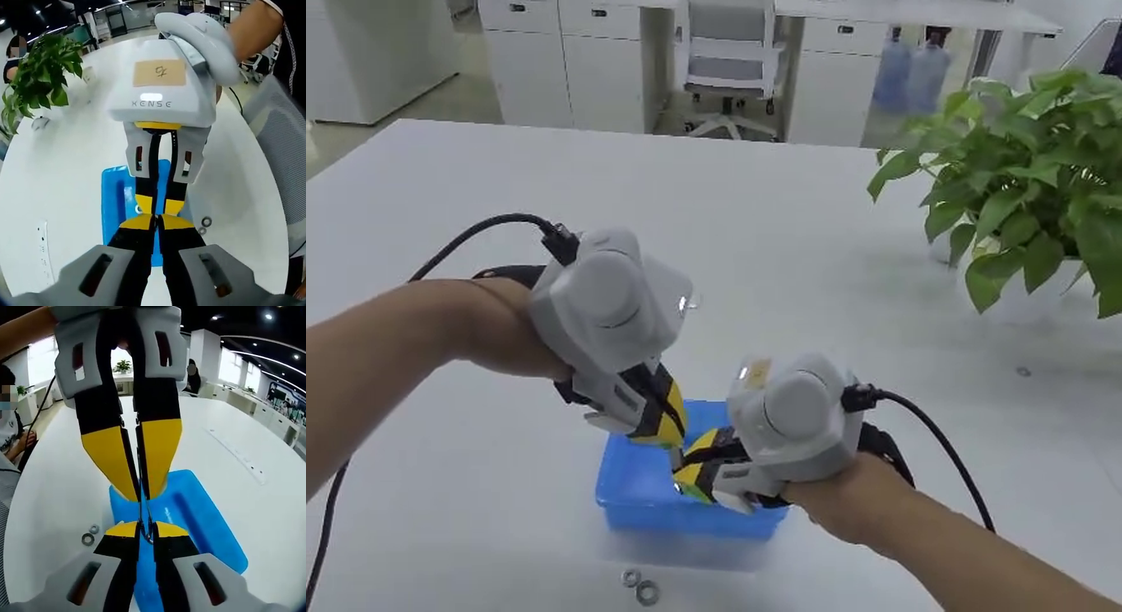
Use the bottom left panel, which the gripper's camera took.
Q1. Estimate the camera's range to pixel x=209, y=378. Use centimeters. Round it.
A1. About 370 centimeters

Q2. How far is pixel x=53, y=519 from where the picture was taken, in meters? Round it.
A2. About 0.16 meters

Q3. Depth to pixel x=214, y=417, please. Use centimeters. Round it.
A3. About 57 centimeters

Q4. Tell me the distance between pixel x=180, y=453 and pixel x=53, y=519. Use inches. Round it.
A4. About 12 inches

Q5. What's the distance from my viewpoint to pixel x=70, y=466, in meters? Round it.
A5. About 0.26 meters

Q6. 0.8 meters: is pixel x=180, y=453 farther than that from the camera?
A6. No

